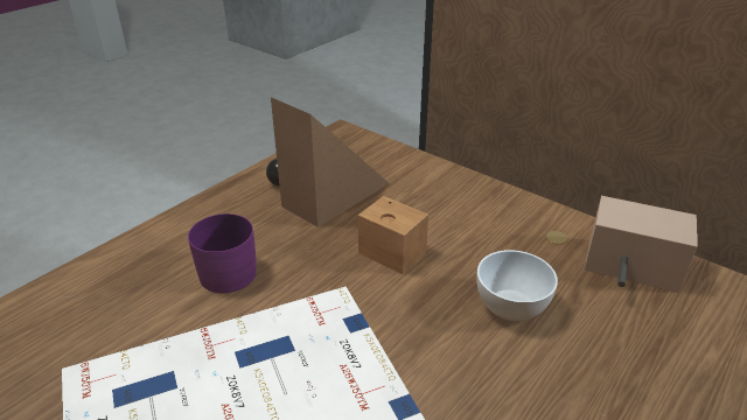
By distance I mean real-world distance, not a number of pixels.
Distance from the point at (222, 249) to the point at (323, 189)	14 centimeters
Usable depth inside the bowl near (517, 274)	4 centimeters
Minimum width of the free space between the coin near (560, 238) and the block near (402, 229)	16 centimeters
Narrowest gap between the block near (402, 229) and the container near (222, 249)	12 centimeters
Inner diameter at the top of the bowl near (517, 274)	8 centimeters
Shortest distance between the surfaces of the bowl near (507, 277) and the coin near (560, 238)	10 centimeters
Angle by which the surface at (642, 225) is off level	0°
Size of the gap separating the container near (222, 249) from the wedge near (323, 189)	10 centimeters
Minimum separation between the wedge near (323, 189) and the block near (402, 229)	7 centimeters
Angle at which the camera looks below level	35°
